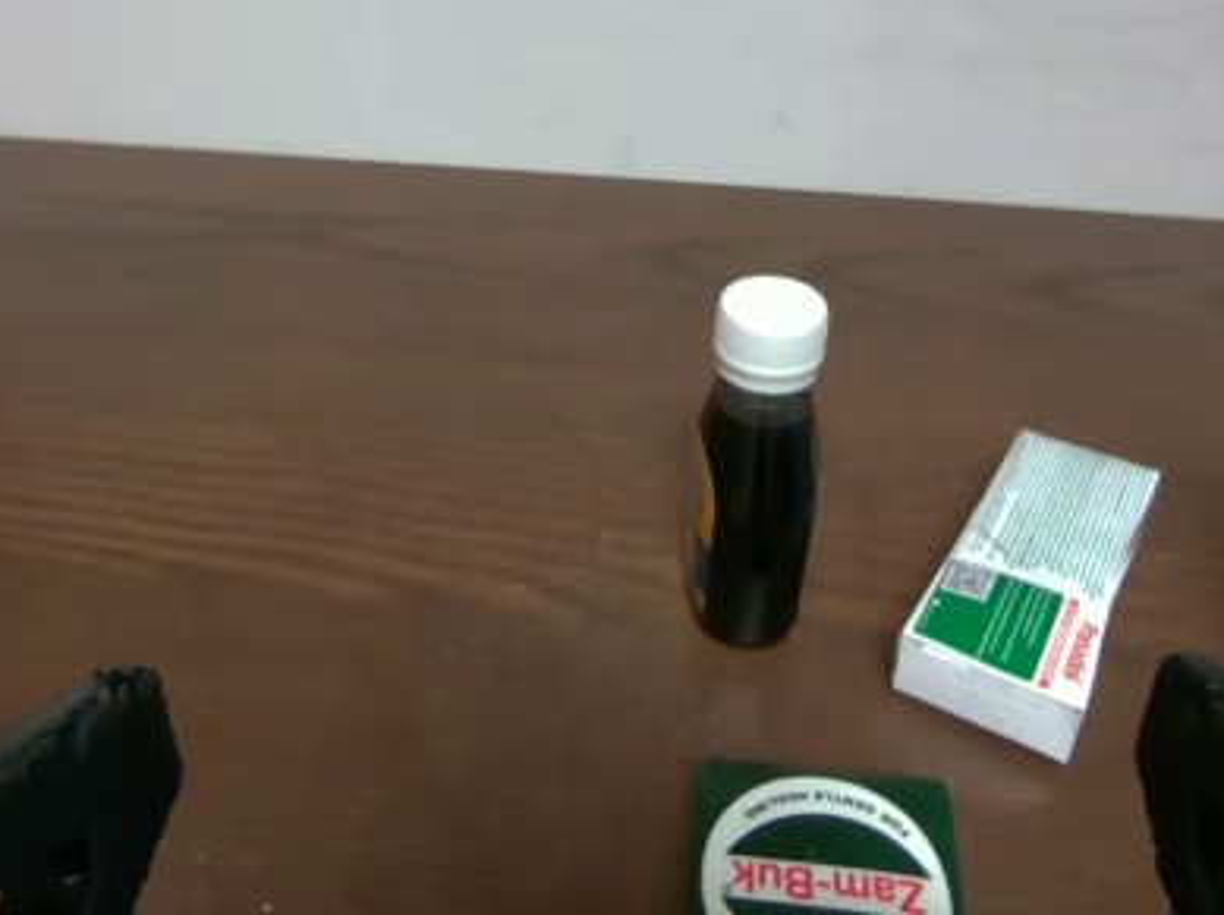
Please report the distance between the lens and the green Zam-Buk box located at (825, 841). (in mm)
235 millimetres.
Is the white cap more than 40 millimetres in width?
No.
